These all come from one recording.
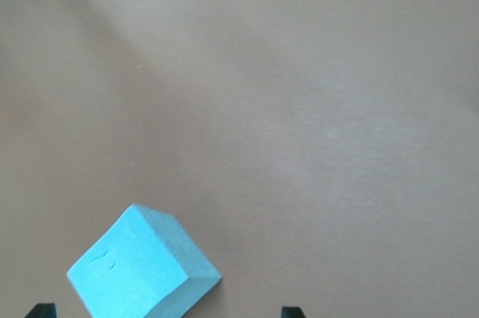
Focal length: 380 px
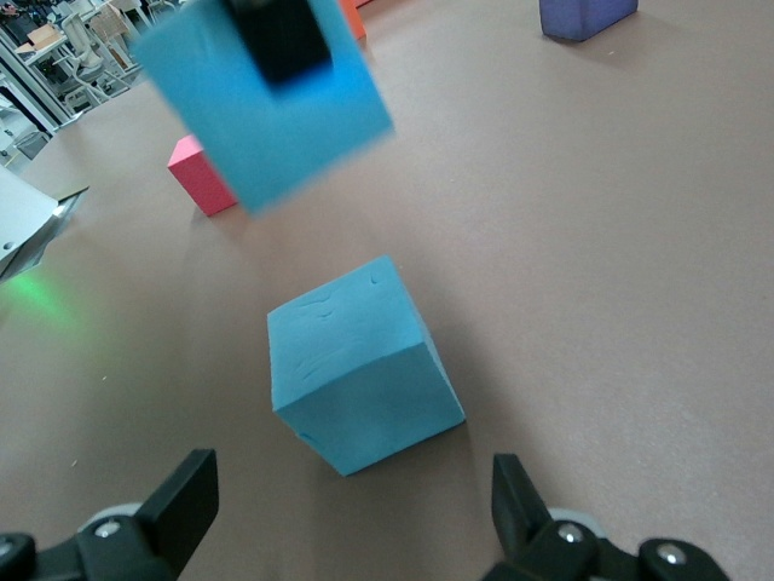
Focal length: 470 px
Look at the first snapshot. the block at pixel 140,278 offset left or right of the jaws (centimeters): 2.2 to the left
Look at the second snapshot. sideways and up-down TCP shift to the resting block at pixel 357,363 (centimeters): 0.1 to the left, 3.2 up
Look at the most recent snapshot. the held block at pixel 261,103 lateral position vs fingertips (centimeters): 2.7 to the left
